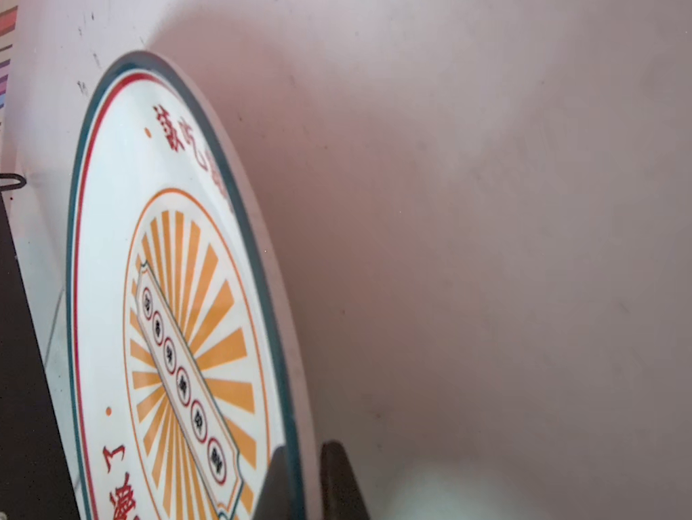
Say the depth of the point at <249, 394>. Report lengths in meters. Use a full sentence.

The point at <249, 394> appears at a camera distance of 0.123 meters.

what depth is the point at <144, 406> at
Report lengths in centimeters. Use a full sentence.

The distance from the camera to the point at <144, 406> is 18.5 centimeters.

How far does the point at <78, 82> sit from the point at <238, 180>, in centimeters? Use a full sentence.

A string stretched from the point at <238, 180> to the point at <78, 82> would measure 21.4 centimeters.

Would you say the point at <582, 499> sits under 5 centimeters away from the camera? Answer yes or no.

No.

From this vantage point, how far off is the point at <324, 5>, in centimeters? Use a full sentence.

The point at <324, 5> has a depth from the camera of 10.4 centimeters.

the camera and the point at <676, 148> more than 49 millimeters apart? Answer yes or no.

Yes.

